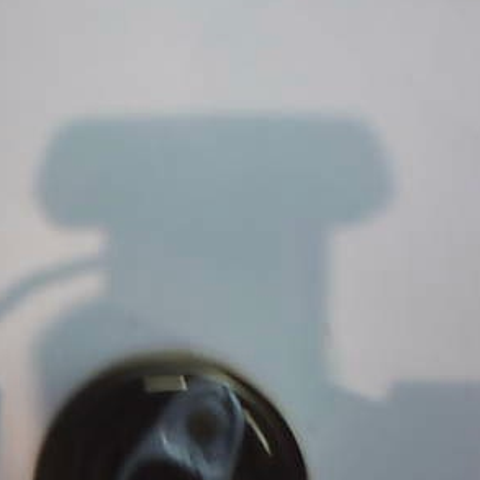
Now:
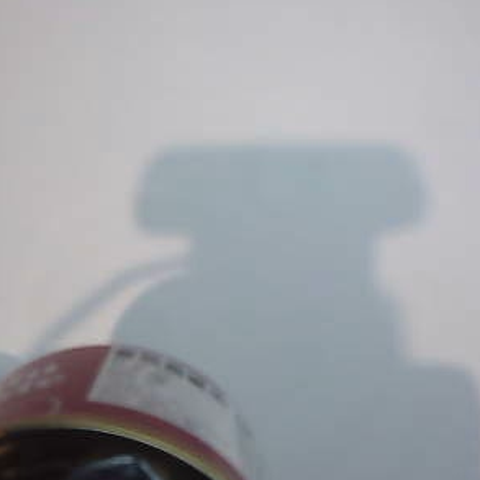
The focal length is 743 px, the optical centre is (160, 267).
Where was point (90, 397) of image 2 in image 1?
moved
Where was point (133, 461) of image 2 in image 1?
moved
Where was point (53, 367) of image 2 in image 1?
moved
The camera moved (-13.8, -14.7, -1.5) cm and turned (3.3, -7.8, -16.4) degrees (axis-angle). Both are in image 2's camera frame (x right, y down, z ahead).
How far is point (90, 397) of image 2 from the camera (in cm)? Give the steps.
In image 1: it moved, so can't triangulate
Estimated depth ≈ 9.5 cm
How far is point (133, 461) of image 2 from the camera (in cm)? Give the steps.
In image 1: it moved, so can't triangulate
Estimated depth ≈ 8.6 cm
